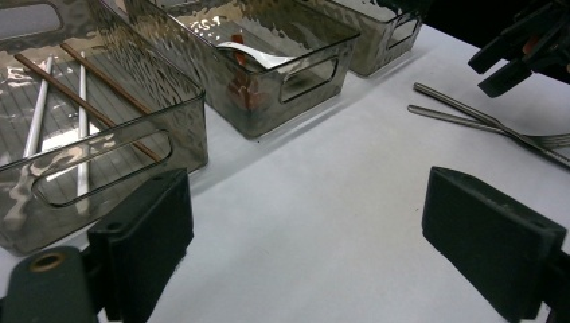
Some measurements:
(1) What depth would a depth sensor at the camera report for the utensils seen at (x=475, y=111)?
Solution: About 362mm
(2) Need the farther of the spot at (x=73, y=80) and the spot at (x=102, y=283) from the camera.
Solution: The spot at (x=73, y=80)
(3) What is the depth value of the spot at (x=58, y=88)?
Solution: About 300mm
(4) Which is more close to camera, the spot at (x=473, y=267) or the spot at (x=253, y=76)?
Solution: The spot at (x=473, y=267)
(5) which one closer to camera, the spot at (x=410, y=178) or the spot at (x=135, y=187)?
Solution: The spot at (x=135, y=187)
